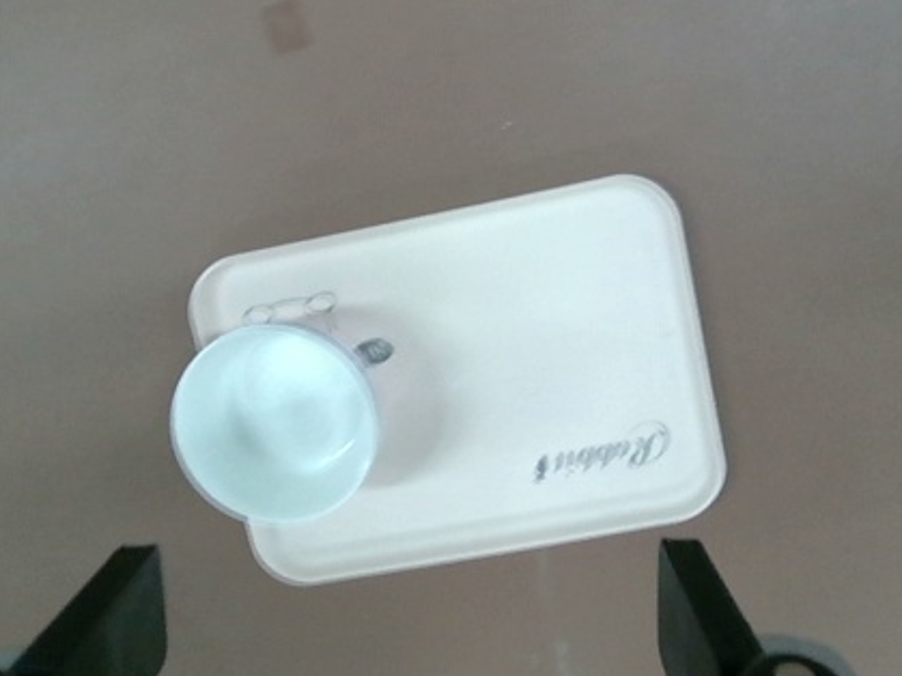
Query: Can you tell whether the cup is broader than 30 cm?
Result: No.
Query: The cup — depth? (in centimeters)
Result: 52.0
